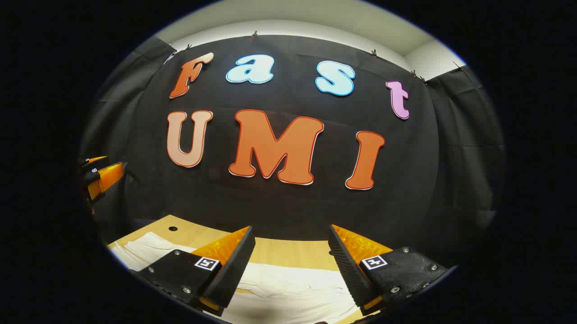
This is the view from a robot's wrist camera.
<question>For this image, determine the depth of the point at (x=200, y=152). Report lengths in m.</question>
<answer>0.549 m</answer>
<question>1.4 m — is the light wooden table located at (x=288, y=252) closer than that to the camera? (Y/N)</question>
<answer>Y</answer>
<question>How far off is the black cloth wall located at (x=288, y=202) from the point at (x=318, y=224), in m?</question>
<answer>0.219 m</answer>
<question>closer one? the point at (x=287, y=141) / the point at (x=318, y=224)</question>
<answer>The point at (x=287, y=141)</answer>
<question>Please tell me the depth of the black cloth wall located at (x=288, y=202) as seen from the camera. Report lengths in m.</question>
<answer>0.626 m</answer>
